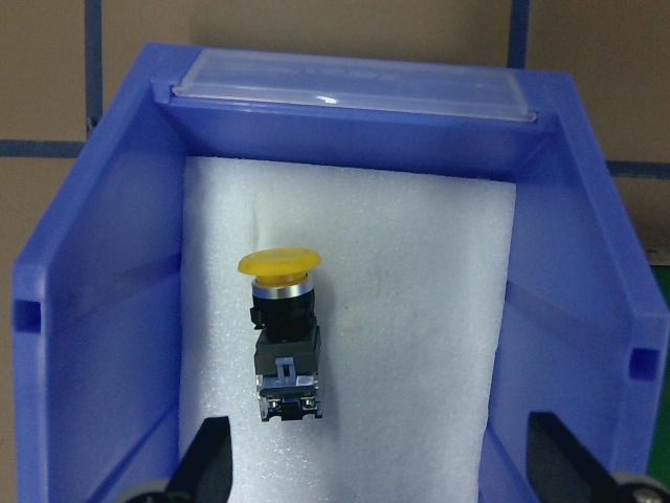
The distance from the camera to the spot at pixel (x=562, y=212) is 0.20 m.
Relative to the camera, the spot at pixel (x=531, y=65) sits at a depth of 0.27 m.
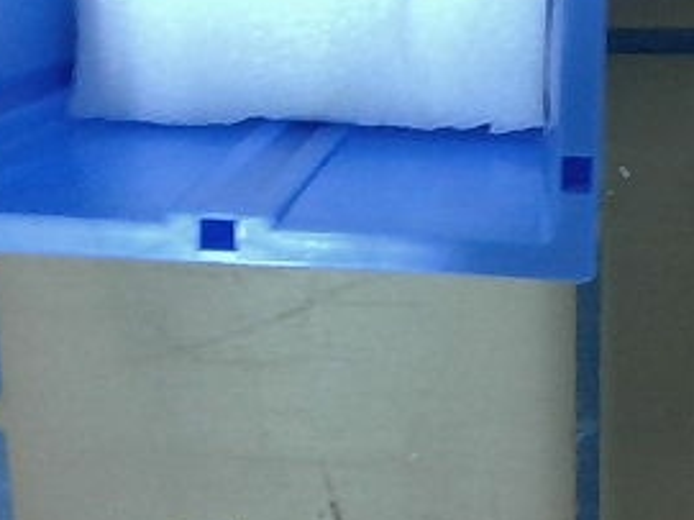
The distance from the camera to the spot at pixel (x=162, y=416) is 0.50 m.
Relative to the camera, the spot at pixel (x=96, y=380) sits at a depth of 0.50 m.
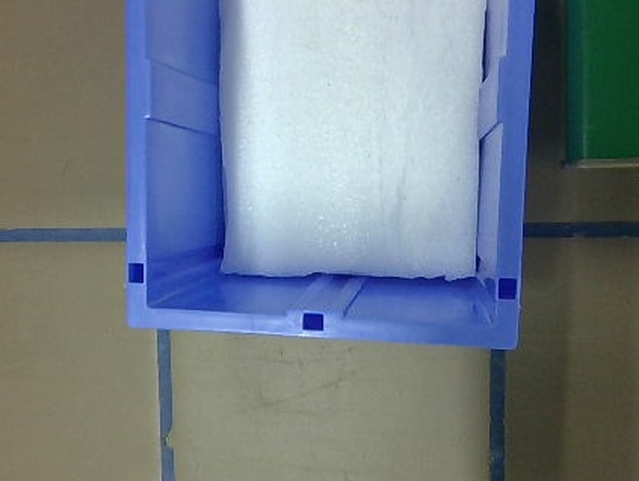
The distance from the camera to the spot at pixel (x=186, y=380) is 0.51 m.
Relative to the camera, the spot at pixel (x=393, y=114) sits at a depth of 0.45 m.
